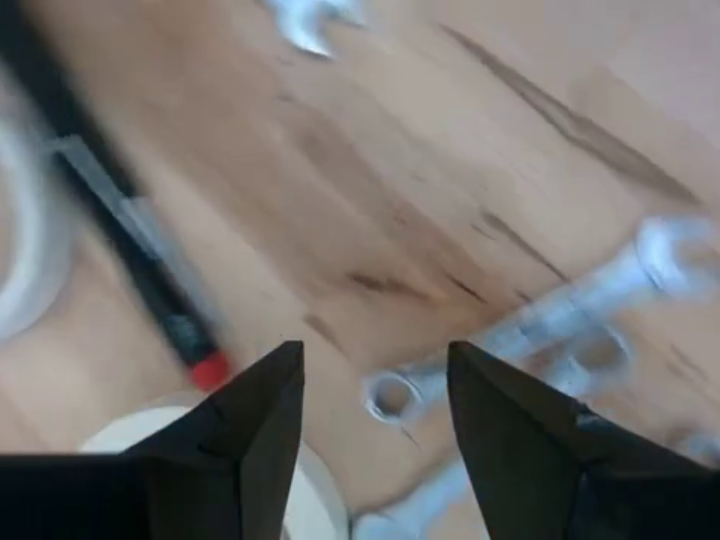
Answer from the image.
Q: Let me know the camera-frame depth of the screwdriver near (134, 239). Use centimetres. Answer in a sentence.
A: In this image, the depth of the screwdriver near (134, 239) is roughly 17.8cm.
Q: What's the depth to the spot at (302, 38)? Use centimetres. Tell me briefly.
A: The depth of the spot at (302, 38) is 16.9cm.
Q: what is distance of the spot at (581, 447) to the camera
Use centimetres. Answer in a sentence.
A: The camera sees the spot at (581, 447) at a depth of 6.3cm.
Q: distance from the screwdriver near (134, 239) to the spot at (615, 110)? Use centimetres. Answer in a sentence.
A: The direct distance between the screwdriver near (134, 239) and the spot at (615, 110) works out to 17.3cm.
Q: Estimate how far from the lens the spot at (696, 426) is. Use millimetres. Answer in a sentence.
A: From where the picture was taken, the spot at (696, 426) is about 163mm away.
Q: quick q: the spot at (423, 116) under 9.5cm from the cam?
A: no
